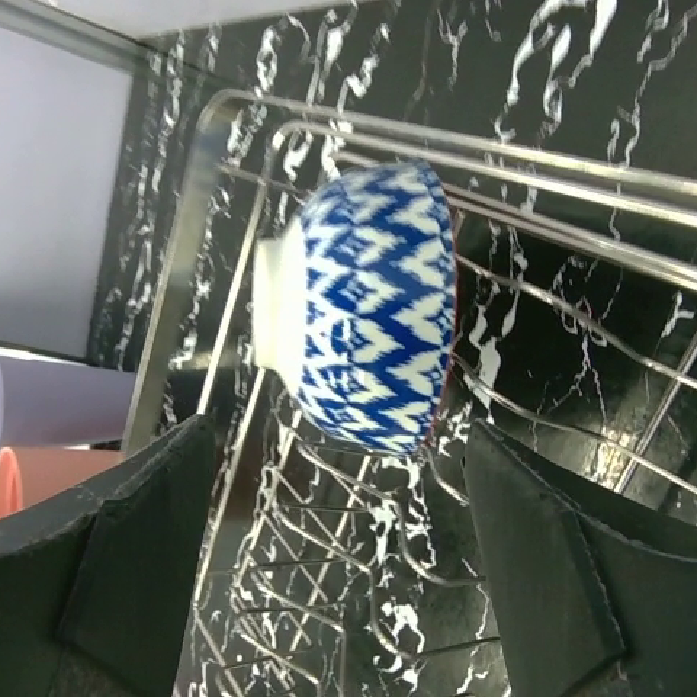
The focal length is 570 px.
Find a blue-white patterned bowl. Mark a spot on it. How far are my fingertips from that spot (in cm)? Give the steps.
Where the fingertips would meet: at (334, 429), depth: about 14.9 cm
Blue-white patterned bowl: at (353, 289), depth: about 17.6 cm
Ahead = object depth - fingertip depth = 17.6 - 14.9 = 2.7 cm
Right of the fingertips: about 0.6 cm
Down from the fingertips: about -3.9 cm
Total distance = sqrt(ahead^2 + right^2 + down^2) = sqrt(2.7^2 + 0.6^2 + (-3.9)^2) = 4.8 cm
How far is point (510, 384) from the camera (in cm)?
25.5
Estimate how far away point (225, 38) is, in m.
0.460
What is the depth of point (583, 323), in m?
0.232
